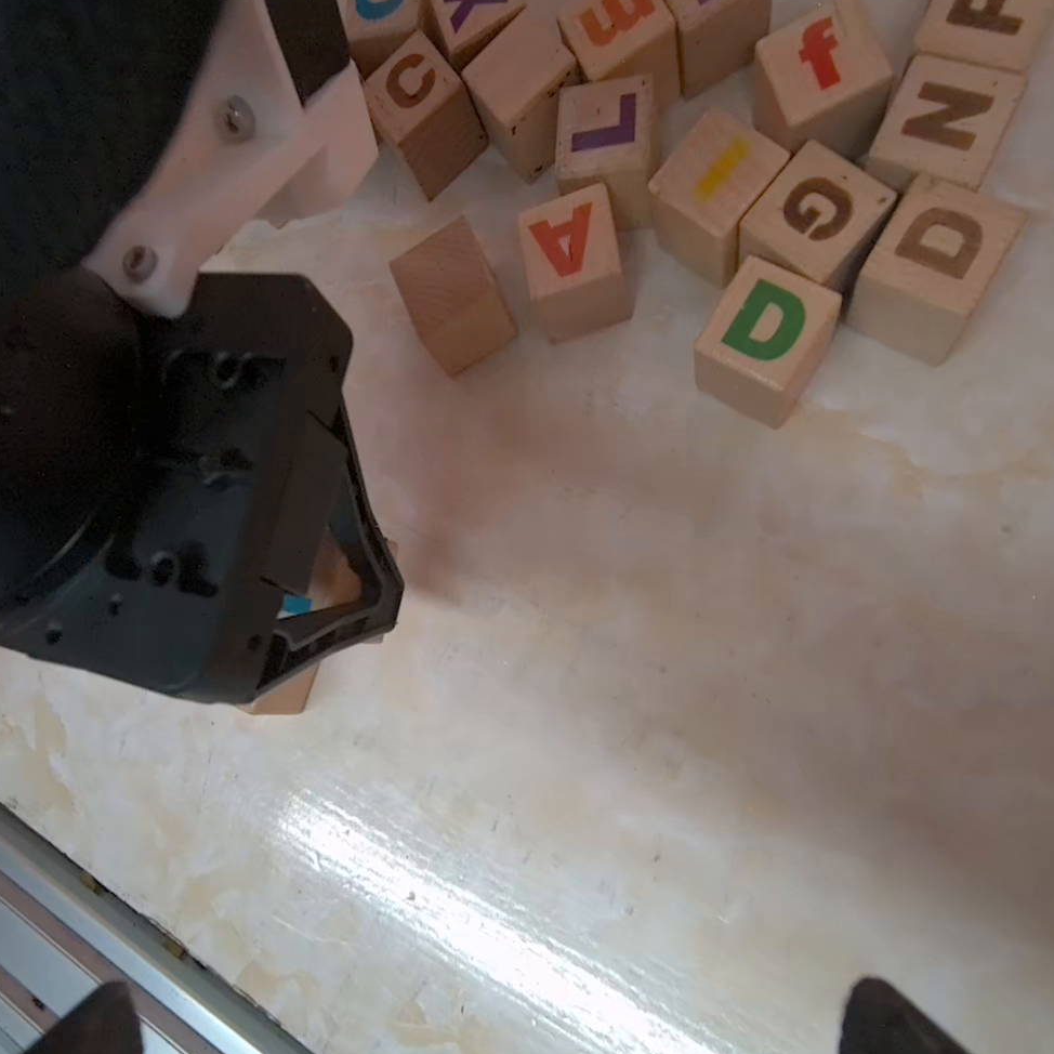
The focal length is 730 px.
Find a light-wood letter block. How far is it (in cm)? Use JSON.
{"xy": [950, 235], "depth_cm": 19.2}
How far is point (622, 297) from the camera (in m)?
0.233
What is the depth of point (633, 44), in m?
0.227
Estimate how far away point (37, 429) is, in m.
0.107
